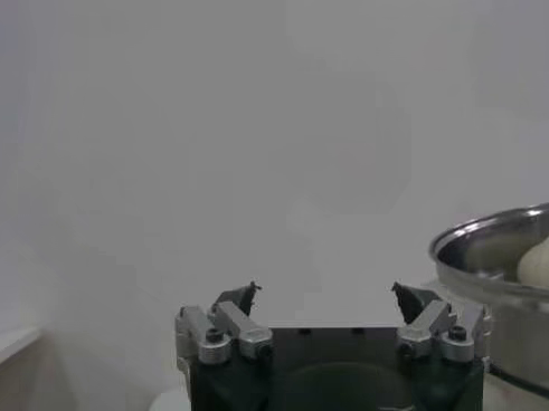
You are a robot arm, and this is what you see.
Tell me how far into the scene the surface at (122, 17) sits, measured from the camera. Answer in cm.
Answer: 61.4 centimetres
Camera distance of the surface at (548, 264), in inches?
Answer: 13.4 inches
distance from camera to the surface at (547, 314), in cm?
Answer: 20.5 centimetres
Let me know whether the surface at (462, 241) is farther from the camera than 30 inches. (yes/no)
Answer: no
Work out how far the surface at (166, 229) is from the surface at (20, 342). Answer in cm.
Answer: 29.4 centimetres
